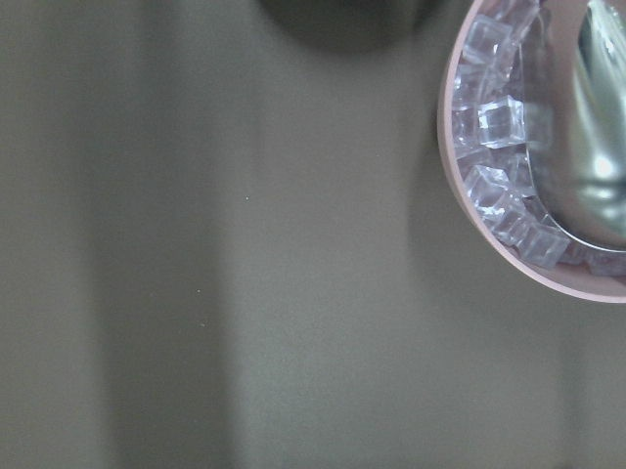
**Using depth, how far is the point at x=310, y=51 from the point at x=206, y=116? Reply in plain English.**
The direct distance between the point at x=310, y=51 and the point at x=206, y=116 works out to 0.083 m.

**Is it more than 0.7 m from the camera to the point at x=424, y=236? (yes/no)**
no

**The point at x=398, y=61 is how far from the point at x=94, y=120? Reply in plain English.**
As the crow flies, the point at x=94, y=120 to the point at x=398, y=61 is 0.210 m.

